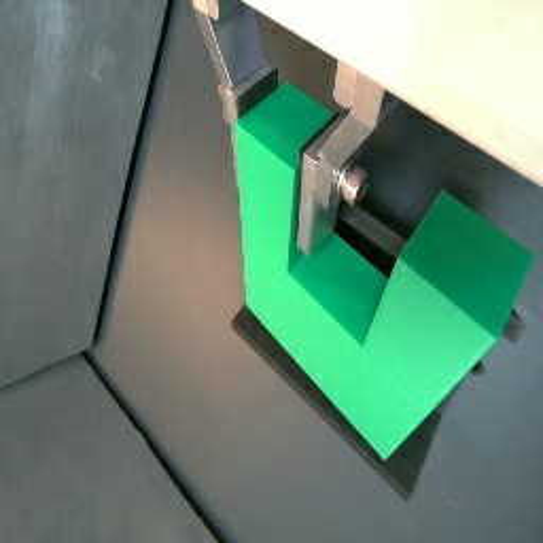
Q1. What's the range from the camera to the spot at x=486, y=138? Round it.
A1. 6 cm

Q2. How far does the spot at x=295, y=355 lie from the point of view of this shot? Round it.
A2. 18 cm

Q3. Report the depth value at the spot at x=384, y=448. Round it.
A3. 16 cm

